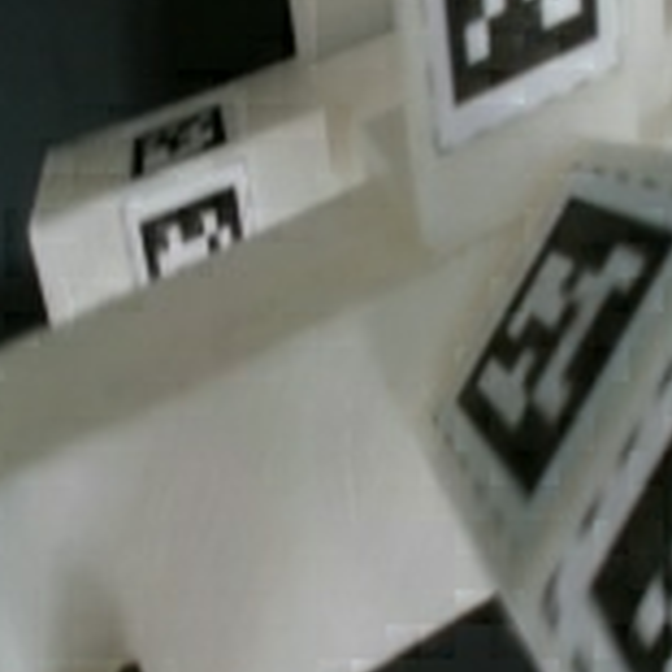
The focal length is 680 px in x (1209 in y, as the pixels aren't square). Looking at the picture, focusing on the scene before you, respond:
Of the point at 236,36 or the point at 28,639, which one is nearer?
the point at 28,639

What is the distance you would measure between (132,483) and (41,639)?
0.016m

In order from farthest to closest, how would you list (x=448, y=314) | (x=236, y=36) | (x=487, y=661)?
(x=487, y=661) → (x=236, y=36) → (x=448, y=314)

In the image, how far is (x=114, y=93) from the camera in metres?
0.189

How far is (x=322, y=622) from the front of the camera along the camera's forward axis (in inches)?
3.77

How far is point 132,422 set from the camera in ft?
0.292

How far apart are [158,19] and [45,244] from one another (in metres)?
0.055

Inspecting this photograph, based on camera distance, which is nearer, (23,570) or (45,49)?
(23,570)

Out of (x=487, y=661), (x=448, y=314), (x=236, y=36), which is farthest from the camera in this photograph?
(x=487, y=661)

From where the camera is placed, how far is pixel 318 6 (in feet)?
0.560

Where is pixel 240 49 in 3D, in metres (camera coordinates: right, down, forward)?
(-0.025, -0.043, 0.187)

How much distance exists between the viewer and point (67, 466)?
0.293ft

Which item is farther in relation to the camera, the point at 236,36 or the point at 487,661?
the point at 487,661

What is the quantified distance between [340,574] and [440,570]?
0.014 meters

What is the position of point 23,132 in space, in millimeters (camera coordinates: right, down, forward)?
(-83, -30, 192)

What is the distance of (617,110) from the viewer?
9.3 cm

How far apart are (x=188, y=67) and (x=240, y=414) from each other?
0.114 meters

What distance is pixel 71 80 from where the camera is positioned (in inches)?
7.45

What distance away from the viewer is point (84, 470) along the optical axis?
0.294ft

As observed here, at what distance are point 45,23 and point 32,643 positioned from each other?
122 millimetres

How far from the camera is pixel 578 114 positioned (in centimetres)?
9.2

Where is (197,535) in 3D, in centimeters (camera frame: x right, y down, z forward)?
(-1.8, 1.5, 9.2)

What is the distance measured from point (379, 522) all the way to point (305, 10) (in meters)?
0.099
